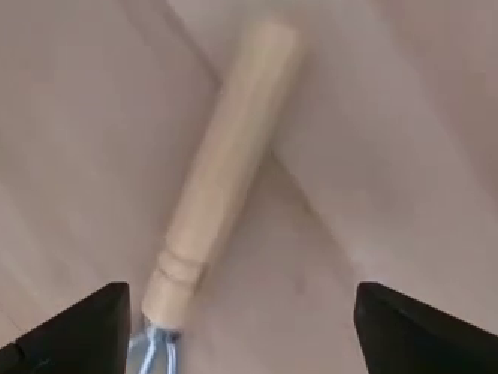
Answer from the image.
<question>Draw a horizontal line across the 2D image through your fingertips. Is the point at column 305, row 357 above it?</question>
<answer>no</answer>
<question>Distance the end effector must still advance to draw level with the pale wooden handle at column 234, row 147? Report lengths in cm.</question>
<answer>3.4 centimetres</answer>
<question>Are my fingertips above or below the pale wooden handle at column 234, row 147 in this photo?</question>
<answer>below</answer>
